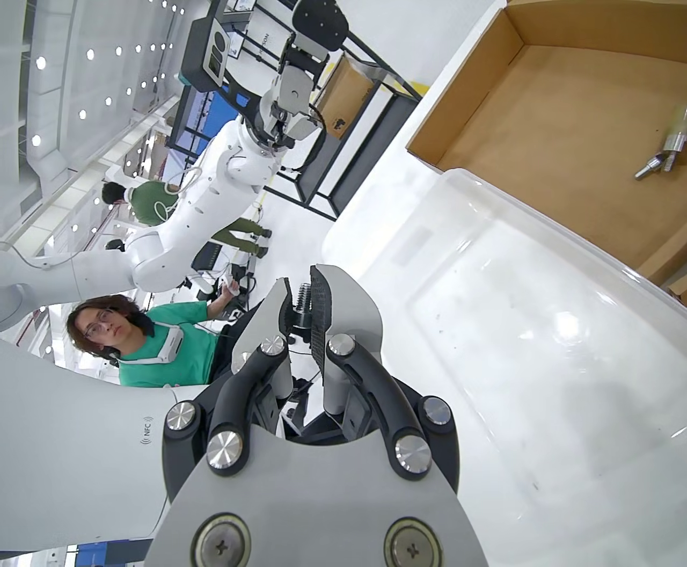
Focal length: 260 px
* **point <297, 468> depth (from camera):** 56 mm
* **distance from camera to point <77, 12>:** 2675 mm
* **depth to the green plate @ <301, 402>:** green plate not visible
